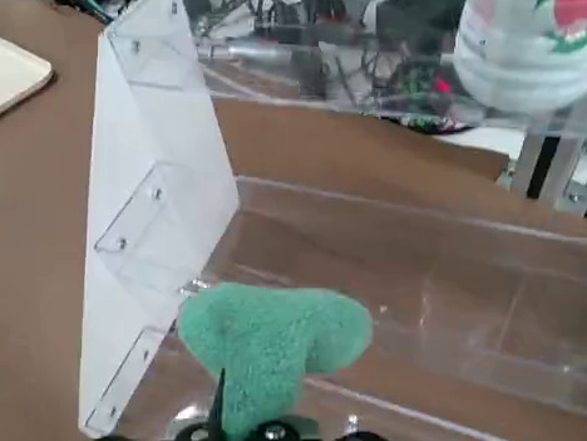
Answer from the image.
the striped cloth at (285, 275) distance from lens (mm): striped cloth not found
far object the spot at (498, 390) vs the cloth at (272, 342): spot at (498, 390)
